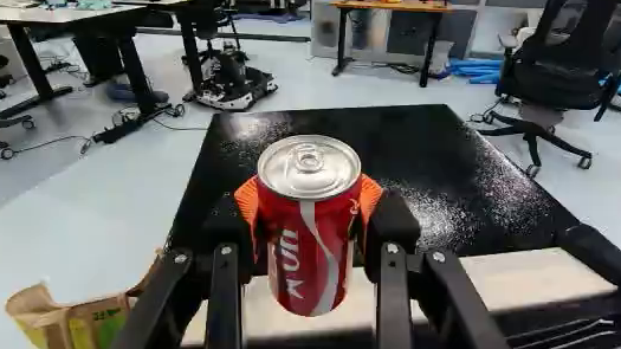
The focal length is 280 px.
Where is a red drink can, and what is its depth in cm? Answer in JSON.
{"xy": [308, 174], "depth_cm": 15.2}
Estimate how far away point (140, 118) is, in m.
2.016
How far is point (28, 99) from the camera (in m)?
2.421
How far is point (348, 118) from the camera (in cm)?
52.8
